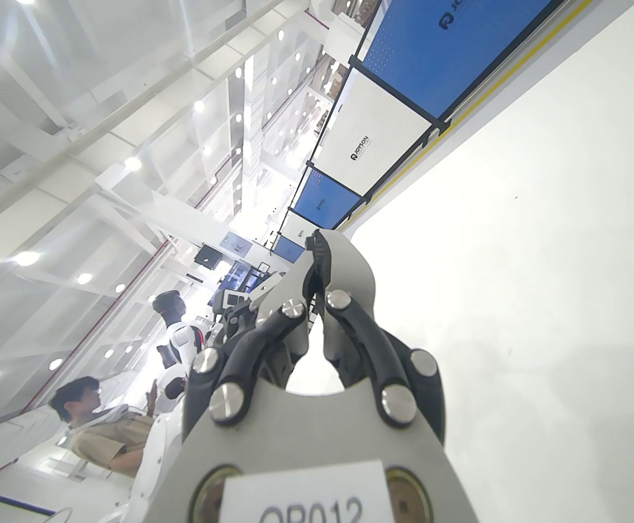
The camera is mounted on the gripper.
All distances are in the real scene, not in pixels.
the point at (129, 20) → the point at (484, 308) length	24 feet
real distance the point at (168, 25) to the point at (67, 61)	8 feet
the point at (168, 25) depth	16 feet
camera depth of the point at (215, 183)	24 feet
